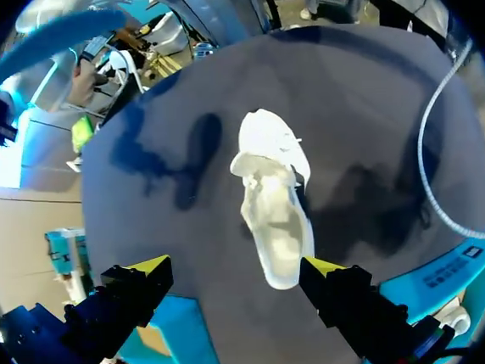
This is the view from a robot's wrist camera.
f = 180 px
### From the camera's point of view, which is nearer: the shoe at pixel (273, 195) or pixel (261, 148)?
the shoe at pixel (273, 195)

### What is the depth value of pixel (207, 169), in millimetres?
approximately 375 millimetres

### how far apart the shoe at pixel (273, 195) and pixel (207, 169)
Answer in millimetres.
approximately 195 millimetres

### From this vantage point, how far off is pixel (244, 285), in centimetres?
approximately 32.2 centimetres

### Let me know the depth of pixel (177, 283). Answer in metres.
approximately 0.377 metres

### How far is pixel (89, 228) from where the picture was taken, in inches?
approximately 22.2 inches

